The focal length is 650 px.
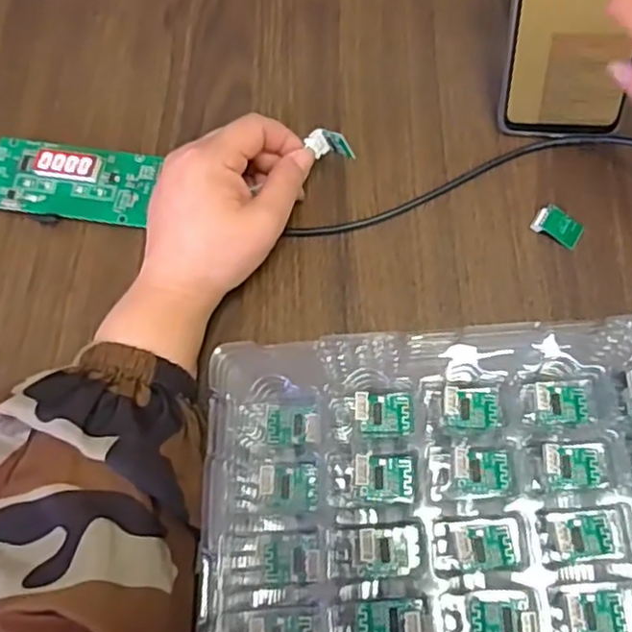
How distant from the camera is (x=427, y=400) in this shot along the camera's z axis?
1.015ft

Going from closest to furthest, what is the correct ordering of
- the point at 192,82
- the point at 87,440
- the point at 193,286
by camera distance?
the point at 87,440 < the point at 193,286 < the point at 192,82

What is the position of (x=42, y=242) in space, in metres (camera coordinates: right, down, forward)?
(-0.158, -0.044, 0.401)

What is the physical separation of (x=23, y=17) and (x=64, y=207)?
0.166 m

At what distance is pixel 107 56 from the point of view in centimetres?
44.9

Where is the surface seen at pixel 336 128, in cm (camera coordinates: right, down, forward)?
(1.4, -12.1, 41.0)

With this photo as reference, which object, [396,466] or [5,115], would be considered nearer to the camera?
[396,466]

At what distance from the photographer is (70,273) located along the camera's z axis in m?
0.394

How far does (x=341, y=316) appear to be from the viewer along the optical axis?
0.370m

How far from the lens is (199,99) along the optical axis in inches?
16.83

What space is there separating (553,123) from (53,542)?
1.123 ft

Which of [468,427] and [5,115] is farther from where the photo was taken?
[5,115]

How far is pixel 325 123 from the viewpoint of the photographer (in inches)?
16.27

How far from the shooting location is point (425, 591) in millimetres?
284

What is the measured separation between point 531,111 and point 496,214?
2.69 inches

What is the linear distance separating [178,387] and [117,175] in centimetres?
15.1

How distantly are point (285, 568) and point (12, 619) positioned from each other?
10.6 centimetres

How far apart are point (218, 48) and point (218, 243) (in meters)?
0.181

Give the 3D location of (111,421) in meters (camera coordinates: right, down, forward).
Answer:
(-0.085, 0.044, 0.293)

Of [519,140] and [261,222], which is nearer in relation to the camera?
[261,222]

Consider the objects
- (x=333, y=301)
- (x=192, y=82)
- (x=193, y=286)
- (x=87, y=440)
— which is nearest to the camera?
(x=87, y=440)

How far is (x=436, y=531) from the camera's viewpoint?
0.966 ft

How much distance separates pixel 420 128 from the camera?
0.404 meters
